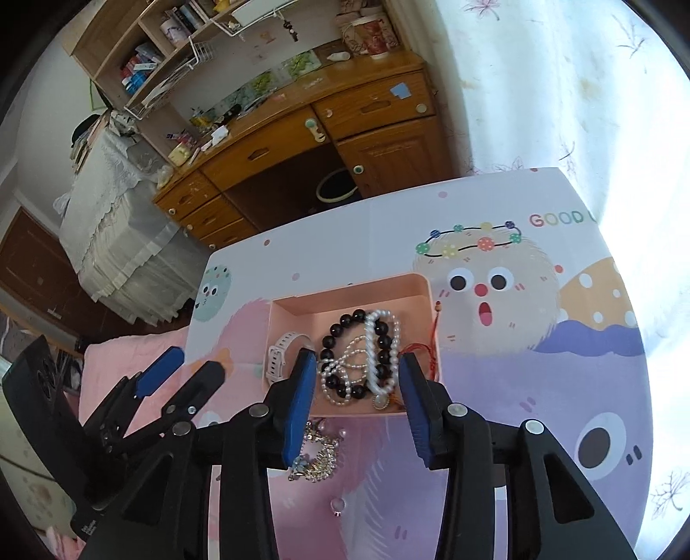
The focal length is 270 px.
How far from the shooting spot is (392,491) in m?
0.203

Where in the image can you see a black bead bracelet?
(345,321)

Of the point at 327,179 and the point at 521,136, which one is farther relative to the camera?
the point at 327,179

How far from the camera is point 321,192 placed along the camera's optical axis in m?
1.167

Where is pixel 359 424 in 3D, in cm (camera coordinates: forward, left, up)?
(24.7, -0.2, -13.0)

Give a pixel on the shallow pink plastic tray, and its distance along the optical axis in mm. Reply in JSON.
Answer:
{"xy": [413, 284], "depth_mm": 261}

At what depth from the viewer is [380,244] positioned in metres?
0.338

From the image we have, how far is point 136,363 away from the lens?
0.693 meters

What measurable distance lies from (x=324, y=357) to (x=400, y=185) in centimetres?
78.5

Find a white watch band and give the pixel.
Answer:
(280,357)

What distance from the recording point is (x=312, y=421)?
261mm

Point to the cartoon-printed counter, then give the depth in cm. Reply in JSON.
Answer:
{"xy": [388, 224], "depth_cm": 34.8}

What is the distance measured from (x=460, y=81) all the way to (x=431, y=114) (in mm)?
375

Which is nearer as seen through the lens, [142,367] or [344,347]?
[344,347]

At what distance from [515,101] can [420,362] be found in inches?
16.99

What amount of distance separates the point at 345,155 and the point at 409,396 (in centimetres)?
85.3

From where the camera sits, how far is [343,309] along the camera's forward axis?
310 millimetres

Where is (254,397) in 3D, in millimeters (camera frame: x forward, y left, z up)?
(308, 132, -131)

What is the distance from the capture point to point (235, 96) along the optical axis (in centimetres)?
94.0

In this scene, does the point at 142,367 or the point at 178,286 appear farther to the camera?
the point at 178,286

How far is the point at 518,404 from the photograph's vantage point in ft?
0.646
